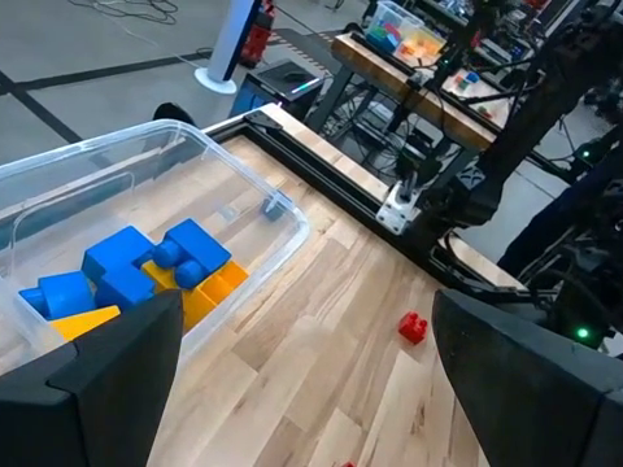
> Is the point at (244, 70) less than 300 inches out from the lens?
yes
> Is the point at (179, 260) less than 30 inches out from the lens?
yes
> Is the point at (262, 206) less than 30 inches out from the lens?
yes
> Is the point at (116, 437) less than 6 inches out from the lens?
yes
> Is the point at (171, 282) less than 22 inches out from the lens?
yes
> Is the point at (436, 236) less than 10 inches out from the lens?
no
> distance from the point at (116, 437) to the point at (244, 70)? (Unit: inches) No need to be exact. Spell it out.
one hundred thirty-one inches
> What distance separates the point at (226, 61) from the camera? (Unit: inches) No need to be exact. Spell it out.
one hundred nine inches
